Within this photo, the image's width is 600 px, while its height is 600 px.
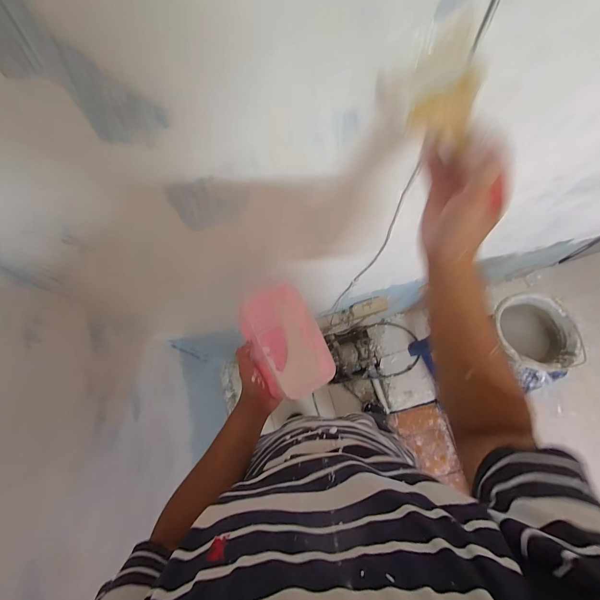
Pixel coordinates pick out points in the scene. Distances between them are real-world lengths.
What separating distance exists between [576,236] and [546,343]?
595 mm

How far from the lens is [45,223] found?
466 millimetres

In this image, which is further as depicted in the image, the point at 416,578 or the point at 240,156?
the point at 240,156

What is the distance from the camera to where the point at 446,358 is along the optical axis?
385mm

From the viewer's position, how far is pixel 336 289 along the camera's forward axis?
3.324ft

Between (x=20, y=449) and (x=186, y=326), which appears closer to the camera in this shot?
(x=20, y=449)

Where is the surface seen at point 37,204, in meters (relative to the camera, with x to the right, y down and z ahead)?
(-0.374, -0.136, 0.443)

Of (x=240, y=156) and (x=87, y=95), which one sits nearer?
(x=87, y=95)

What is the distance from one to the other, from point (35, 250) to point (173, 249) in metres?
0.248

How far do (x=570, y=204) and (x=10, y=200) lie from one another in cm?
128.1

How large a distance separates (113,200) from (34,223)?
0.128 m

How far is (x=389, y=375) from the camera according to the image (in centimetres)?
152.5

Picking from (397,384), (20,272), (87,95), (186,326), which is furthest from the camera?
(397,384)

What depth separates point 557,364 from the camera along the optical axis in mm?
934

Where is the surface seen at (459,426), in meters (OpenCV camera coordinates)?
(0.188, 0.150, 0.368)

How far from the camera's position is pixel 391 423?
1452 millimetres

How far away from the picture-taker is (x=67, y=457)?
0.519 m

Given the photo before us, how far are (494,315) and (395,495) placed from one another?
34.46 inches

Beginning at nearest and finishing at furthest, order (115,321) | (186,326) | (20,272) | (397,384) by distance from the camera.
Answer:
(20,272) < (115,321) < (186,326) < (397,384)

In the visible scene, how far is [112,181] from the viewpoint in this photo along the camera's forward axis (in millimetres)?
541

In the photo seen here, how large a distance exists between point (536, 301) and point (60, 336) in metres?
1.272

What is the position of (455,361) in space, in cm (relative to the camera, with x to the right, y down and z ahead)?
(18.7, 7.4, 37.5)

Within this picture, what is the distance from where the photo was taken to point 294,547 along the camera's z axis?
24.2cm
